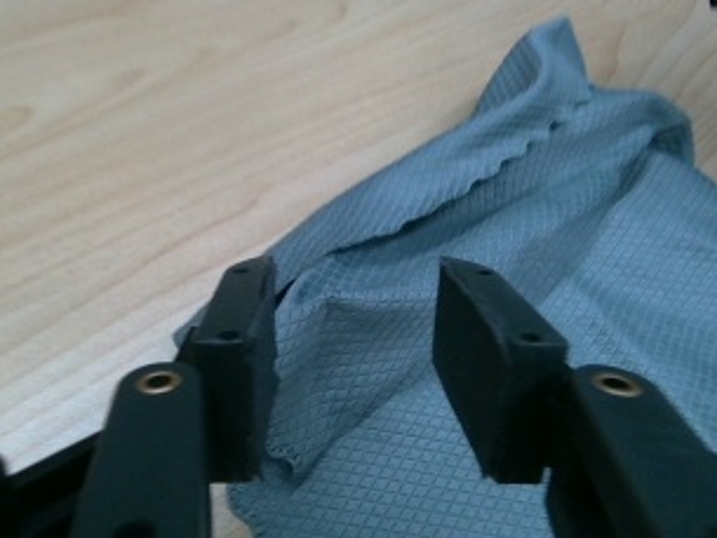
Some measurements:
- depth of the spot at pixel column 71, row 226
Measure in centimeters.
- Approximately 16.3 cm.
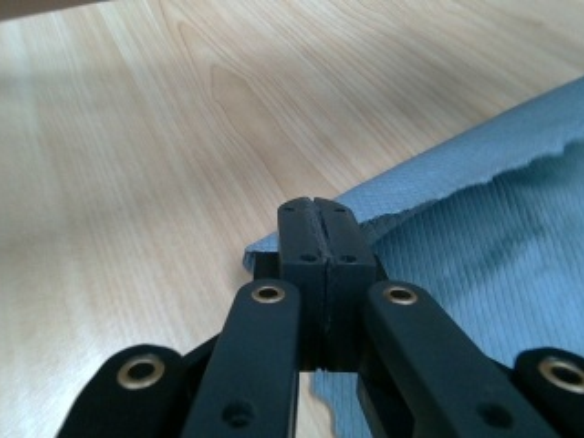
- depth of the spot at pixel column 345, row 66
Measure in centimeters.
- Approximately 24.4 cm.
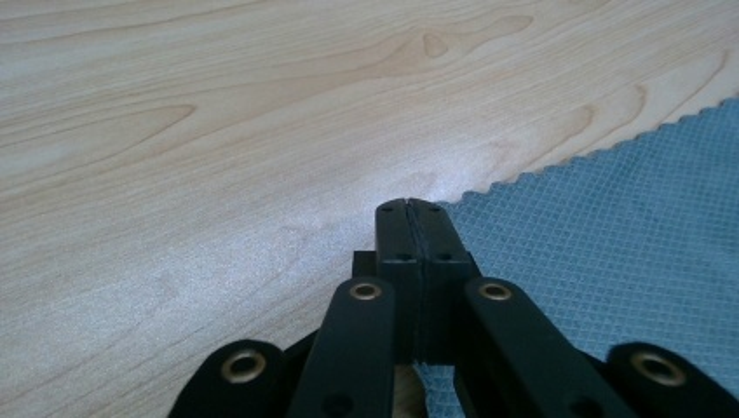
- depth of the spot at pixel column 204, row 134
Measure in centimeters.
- Approximately 13.6 cm.
